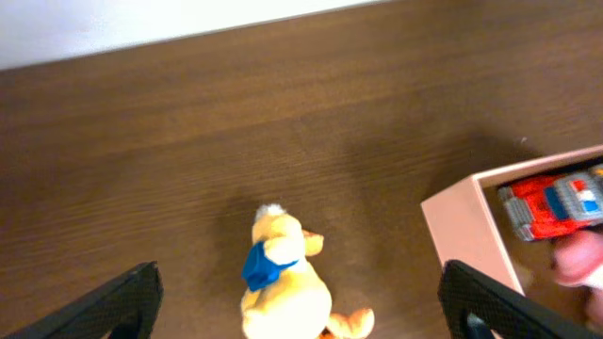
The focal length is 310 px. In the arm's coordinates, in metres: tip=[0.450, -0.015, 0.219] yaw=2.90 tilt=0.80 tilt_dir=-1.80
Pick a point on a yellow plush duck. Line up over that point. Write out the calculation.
Yellow plush duck: at (285, 302)
Where the gripper would land: (302, 280)
Gap right in the picture ≈ -0.013 m
Gap up in the picture ≈ -0.018 m
Picture right, in the arm's axes = (cos(yaw), sin(yaw)) = (cos(2.90), sin(2.90)) = (-0.971, 0.239)
Picture up, in the arm's axes = (-sin(yaw), cos(yaw)) = (-0.239, -0.971)
Move = gap right × picture right + gap up × picture up = -0.013 × (-0.971, 0.239) + (-0.018) × (-0.239, -0.971) = (0.017, 0.014) m
Goal = tip + move = (0.450, -0.015) + (0.017, 0.014) = (0.467, -0.001) m
Distance to move = √(0.017² + 0.014²) = 0.022 m
Already lined up (within 0.02 m)? 0.022 ≥ 0.02, so no
